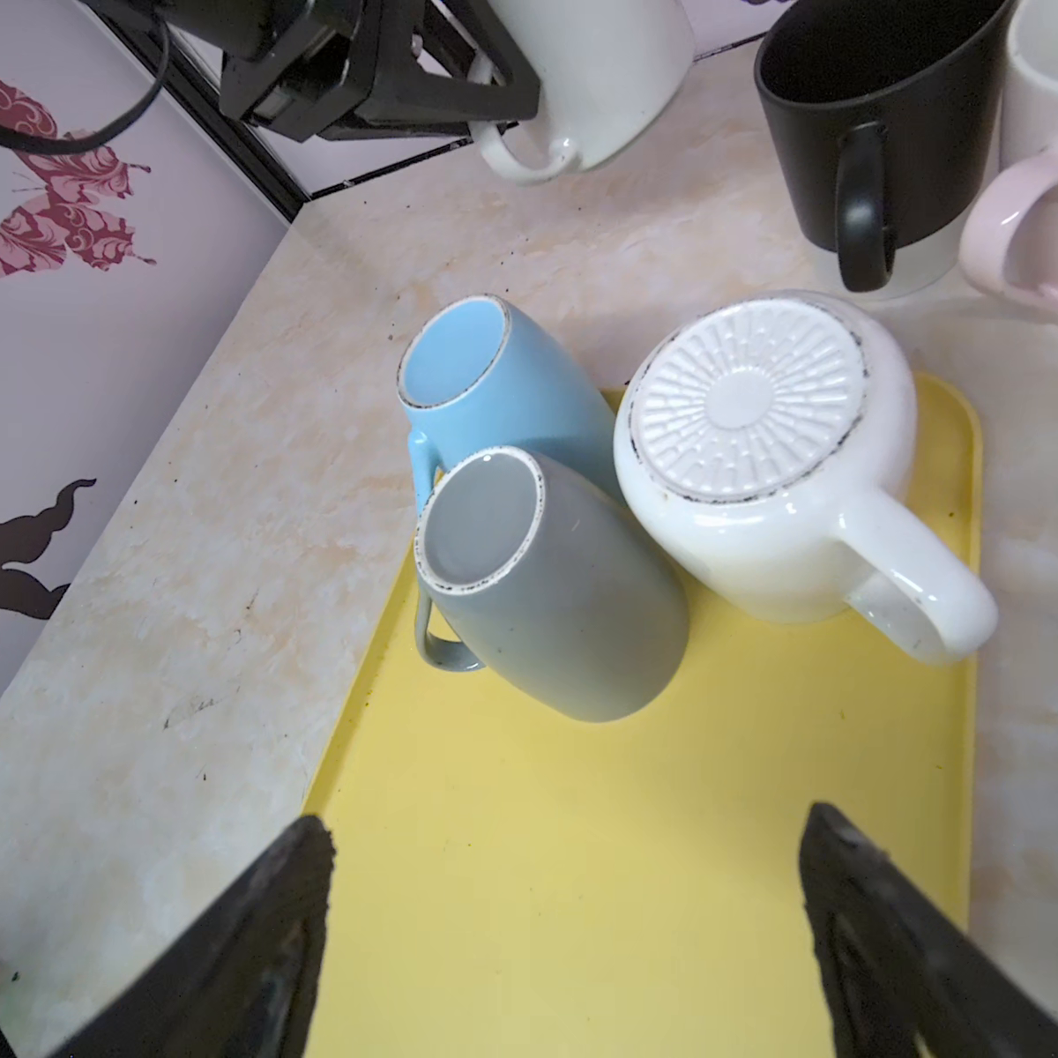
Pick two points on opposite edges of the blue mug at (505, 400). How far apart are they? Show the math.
Real size: about 8.7 cm
Edge pixels: (403, 405), (601, 396)
Size in the image = sqrt((601 - 403)^2 + (405 - 396)^2) = 198 px
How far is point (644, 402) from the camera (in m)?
0.20
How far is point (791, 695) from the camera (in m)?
0.22
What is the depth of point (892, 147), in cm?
21.6
